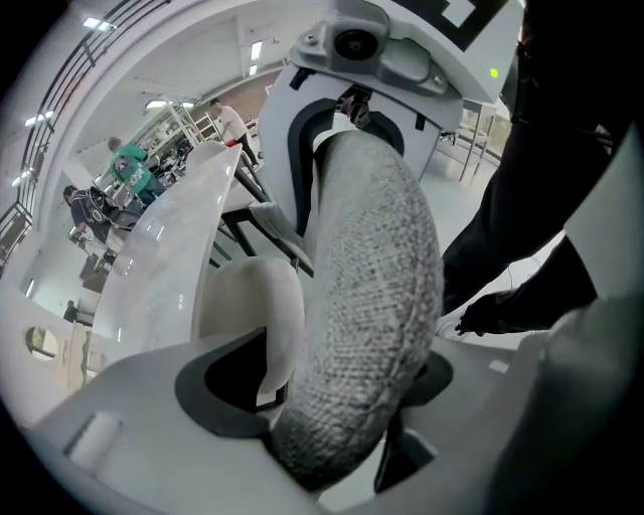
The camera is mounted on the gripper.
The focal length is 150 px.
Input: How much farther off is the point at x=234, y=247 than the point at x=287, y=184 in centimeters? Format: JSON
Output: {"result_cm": 115.1}
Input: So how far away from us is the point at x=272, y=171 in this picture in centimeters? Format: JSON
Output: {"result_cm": 10.3}
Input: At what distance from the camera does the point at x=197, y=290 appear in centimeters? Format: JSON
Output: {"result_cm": 13.2}
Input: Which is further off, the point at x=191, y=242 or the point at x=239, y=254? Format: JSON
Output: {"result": "point at x=239, y=254"}
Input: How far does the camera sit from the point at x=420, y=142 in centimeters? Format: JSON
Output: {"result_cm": 8.6}
